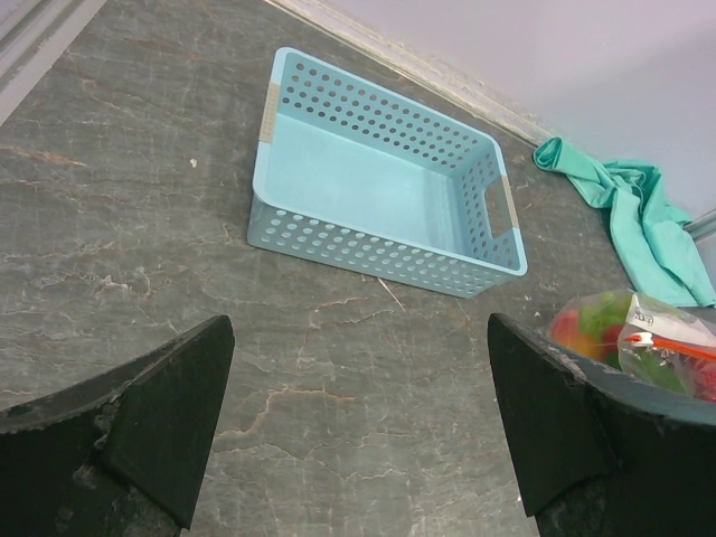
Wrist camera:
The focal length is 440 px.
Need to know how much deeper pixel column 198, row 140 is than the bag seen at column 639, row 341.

0.08 m

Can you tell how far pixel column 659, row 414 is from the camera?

0.07 m

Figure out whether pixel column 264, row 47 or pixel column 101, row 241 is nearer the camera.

pixel column 101, row 241

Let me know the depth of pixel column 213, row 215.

0.42 m

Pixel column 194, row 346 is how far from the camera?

0.12 m

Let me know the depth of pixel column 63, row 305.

0.32 m

